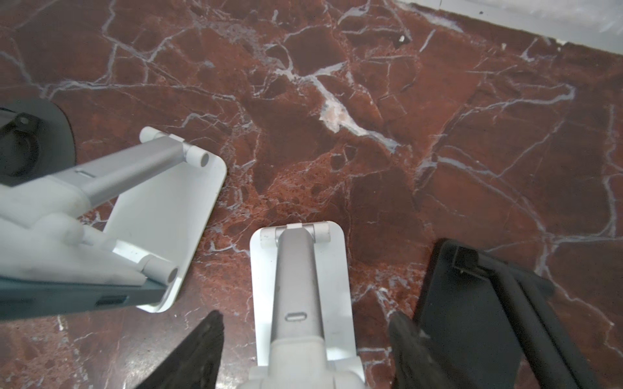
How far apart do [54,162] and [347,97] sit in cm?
23.1

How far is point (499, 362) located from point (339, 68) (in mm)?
226

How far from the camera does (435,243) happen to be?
0.530 ft

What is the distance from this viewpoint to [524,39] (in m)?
0.175

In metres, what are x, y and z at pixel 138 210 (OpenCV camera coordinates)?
(-0.120, 0.009, 0.157)

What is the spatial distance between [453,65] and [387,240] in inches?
5.51

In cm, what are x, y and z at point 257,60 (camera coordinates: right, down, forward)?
(-3.8, -10.1, 17.5)

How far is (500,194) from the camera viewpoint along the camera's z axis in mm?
165

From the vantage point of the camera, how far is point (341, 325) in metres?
0.150

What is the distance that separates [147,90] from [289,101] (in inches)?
4.48

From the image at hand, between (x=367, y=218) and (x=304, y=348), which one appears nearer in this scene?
(x=304, y=348)

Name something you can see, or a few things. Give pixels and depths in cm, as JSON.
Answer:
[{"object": "empty white stand", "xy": [304, 269], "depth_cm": 11.3}]

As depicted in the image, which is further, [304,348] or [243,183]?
[243,183]

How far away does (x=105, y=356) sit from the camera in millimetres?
156

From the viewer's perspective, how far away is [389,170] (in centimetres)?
16.7

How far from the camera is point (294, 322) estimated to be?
8.9cm

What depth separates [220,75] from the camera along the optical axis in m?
0.174
